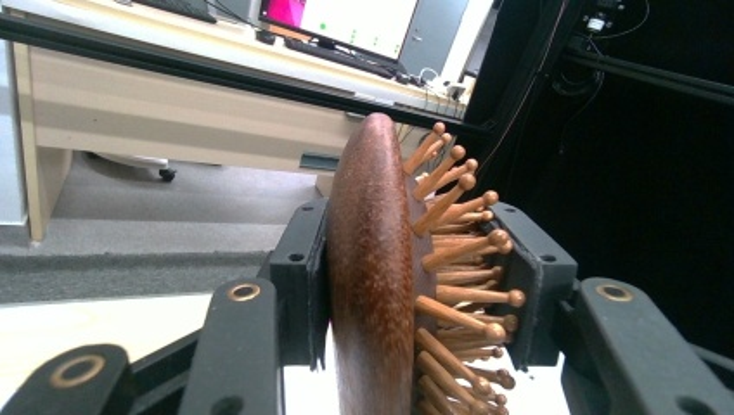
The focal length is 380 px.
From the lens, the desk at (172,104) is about 114 centimetres away.
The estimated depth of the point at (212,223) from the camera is 152 centimetres.
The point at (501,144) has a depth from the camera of 129 centimetres.
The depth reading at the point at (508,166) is 134 centimetres.
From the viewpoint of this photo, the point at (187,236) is 141 centimetres away.
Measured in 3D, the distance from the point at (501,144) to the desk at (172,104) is 107 centimetres.
